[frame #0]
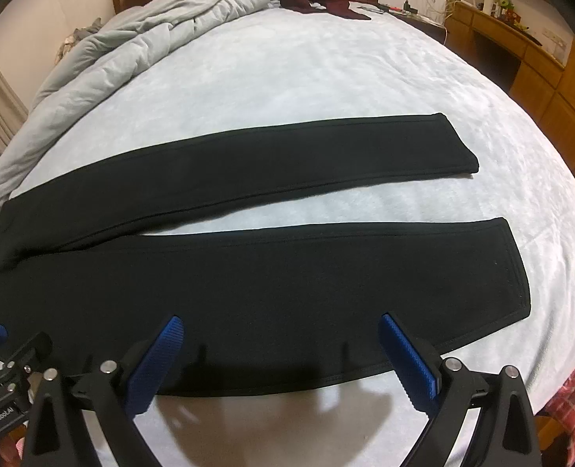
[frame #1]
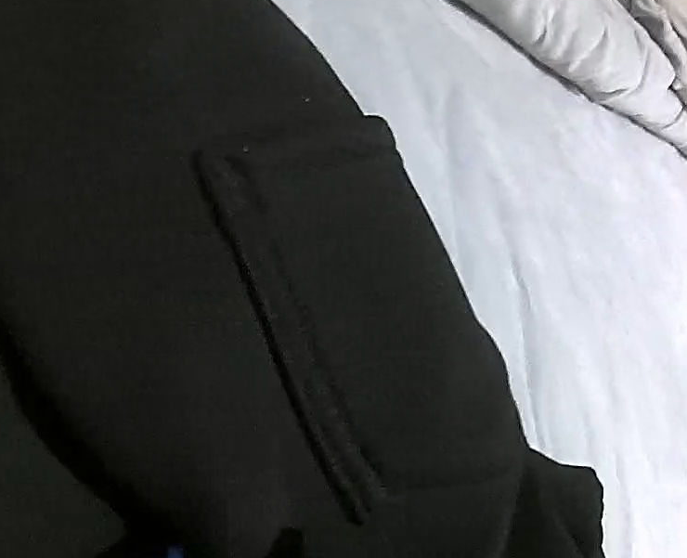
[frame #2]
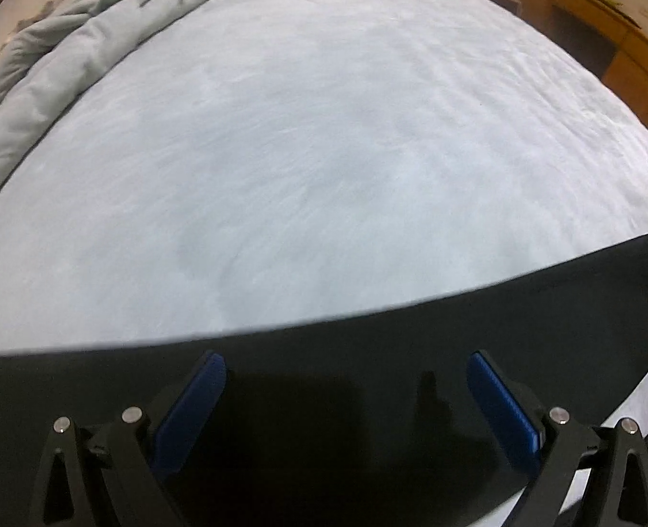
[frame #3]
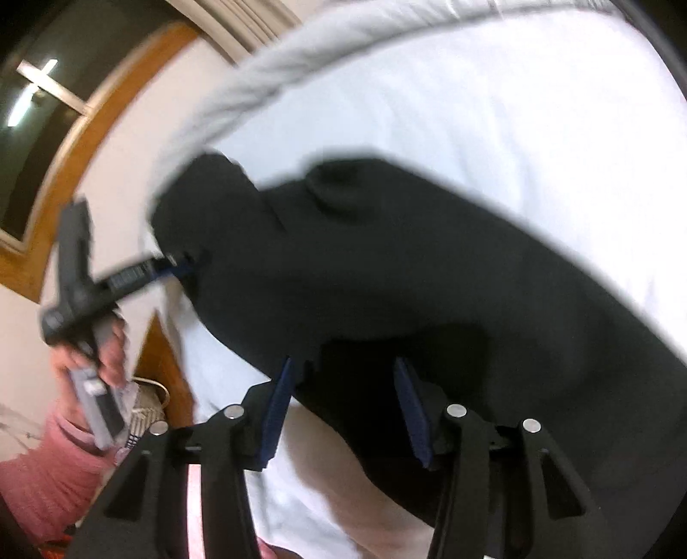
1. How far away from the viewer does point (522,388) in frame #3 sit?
Roughly 0.104 m.
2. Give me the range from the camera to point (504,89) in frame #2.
0.300 m from the camera.
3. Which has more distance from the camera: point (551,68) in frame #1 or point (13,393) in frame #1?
Point (551,68) in frame #1 is further.
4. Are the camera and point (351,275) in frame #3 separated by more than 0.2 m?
no
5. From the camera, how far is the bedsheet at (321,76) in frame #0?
The camera is 0.394 m from the bedsheet at (321,76) in frame #0.
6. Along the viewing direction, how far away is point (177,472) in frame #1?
0.109 m from the camera.
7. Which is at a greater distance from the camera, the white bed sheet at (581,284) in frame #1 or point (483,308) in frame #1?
I'd go with the white bed sheet at (581,284) in frame #1.
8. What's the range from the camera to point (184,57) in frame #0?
I'd estimate 0.557 m.
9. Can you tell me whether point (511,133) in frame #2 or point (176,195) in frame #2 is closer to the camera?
Point (176,195) in frame #2 is closest.
